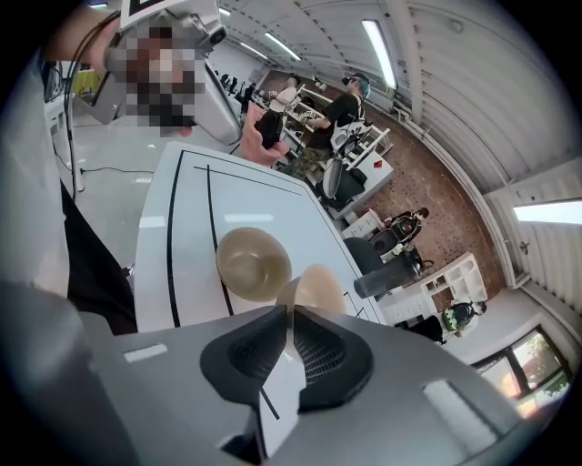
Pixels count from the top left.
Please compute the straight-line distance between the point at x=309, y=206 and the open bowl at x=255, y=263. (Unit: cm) Around 37.7cm.
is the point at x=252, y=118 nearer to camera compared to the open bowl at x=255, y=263 no
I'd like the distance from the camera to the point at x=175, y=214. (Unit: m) I'd estimate 0.198m.
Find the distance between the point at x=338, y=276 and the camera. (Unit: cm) Roughly 38.4cm.
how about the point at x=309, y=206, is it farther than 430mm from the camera yes
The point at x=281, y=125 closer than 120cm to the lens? no
